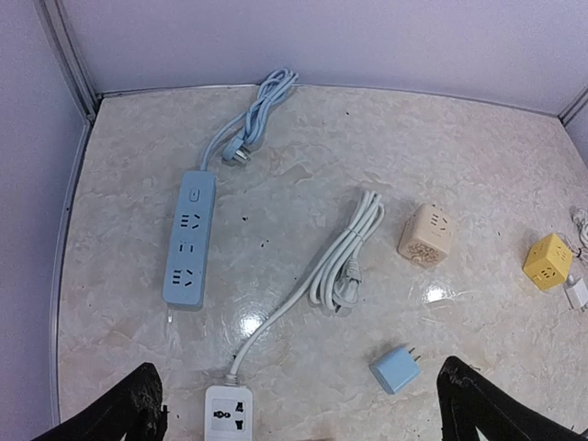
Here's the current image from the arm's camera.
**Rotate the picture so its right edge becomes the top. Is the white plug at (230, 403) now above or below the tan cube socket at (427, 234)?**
Below

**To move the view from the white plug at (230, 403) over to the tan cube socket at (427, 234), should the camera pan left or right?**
Right

